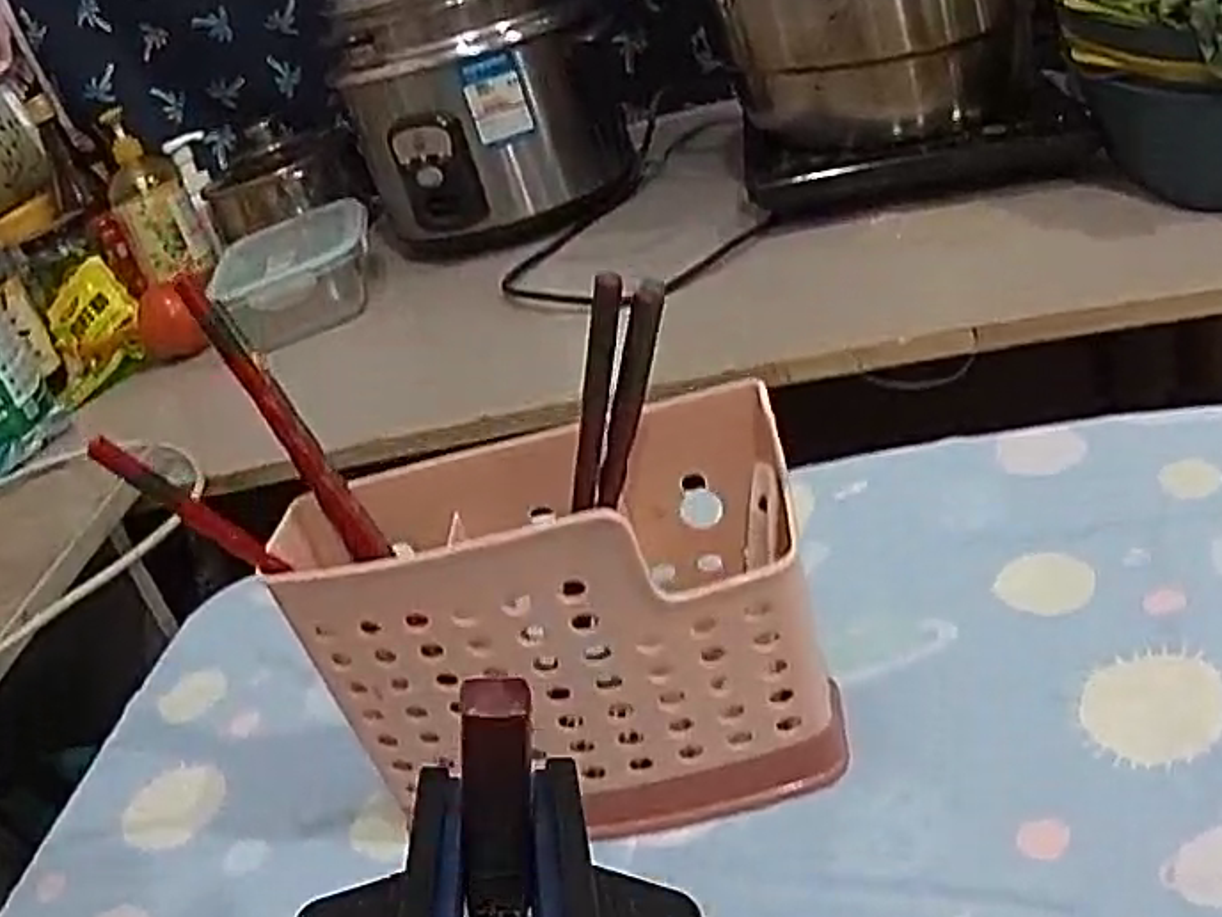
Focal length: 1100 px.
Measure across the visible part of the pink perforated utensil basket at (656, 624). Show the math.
True size ≈ 16.0 cm
Edge pixels: (506, 442), (606, 836)
Size in the image = √((606 − 506)² + (836 − 442)²) = 406 px
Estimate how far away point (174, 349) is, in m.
1.009
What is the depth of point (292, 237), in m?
0.997
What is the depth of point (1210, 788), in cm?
32.8
